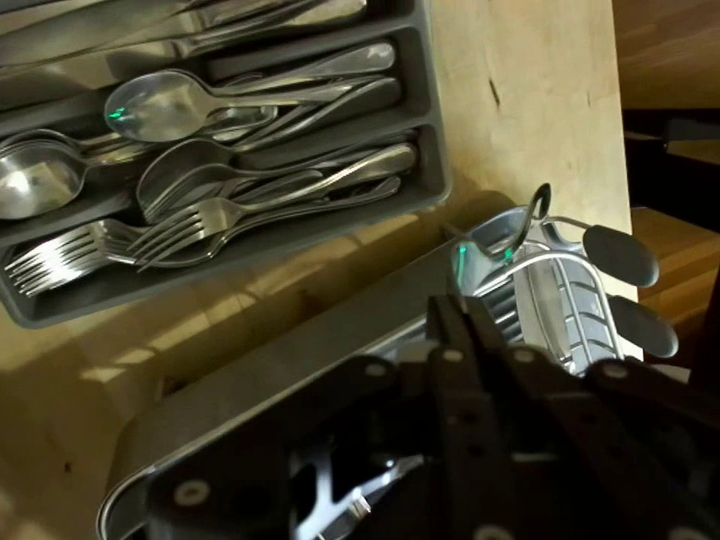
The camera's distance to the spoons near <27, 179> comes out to 32.9 centimetres.
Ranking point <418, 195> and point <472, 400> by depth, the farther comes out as point <418, 195>.
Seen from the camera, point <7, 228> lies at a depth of 33.7 centimetres.
